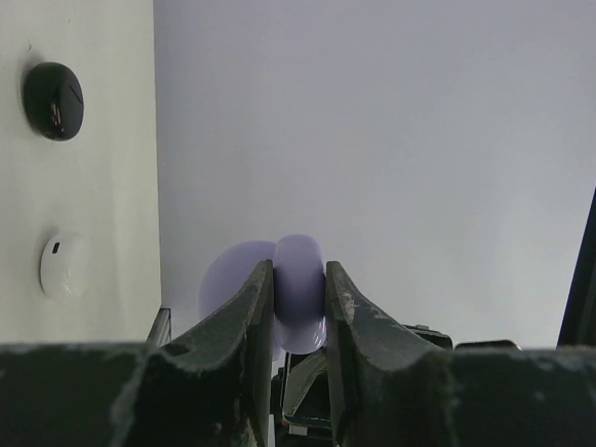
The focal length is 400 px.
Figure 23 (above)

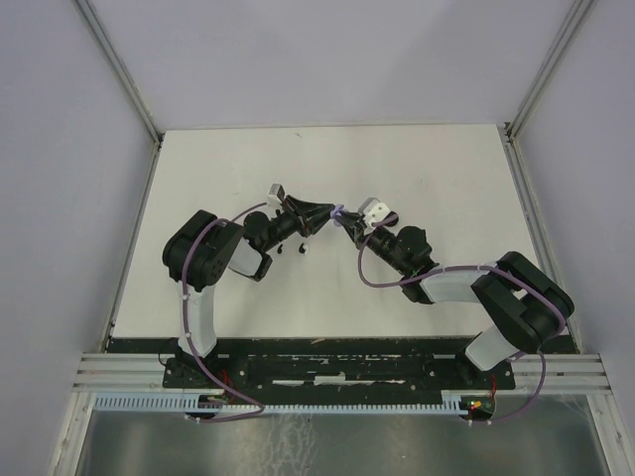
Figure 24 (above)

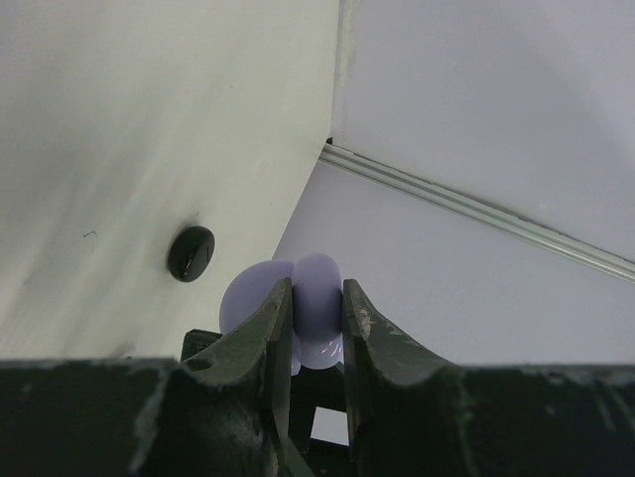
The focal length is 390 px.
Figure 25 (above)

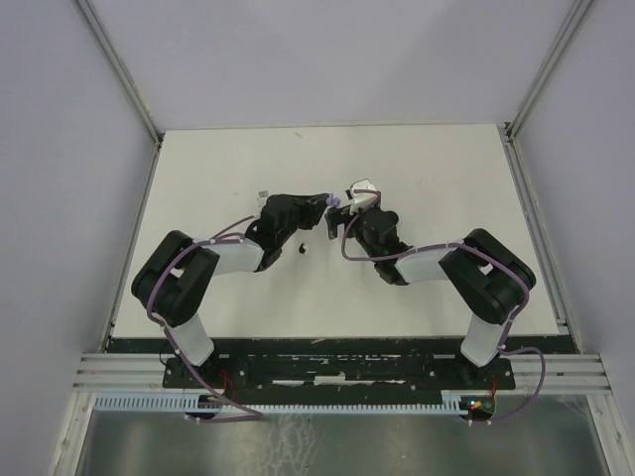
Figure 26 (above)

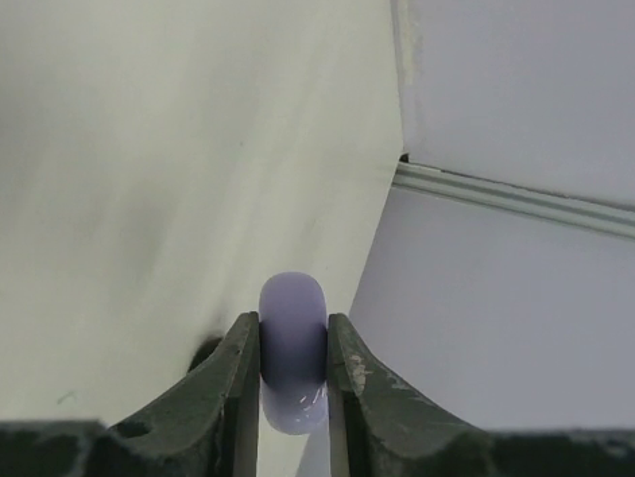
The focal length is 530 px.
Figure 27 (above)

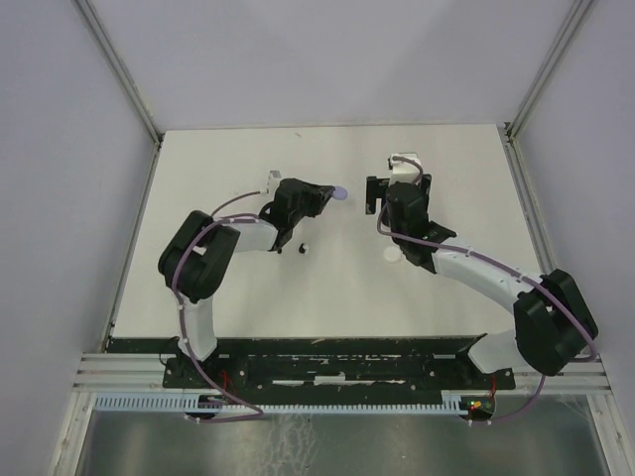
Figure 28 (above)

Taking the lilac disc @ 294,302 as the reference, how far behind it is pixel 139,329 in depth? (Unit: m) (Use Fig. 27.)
0.099 m.

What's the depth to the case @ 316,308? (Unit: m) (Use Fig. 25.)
0.136 m.

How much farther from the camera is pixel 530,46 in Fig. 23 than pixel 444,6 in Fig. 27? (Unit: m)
0.253 m.

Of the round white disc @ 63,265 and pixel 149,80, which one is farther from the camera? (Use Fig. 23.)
Pixel 149,80.

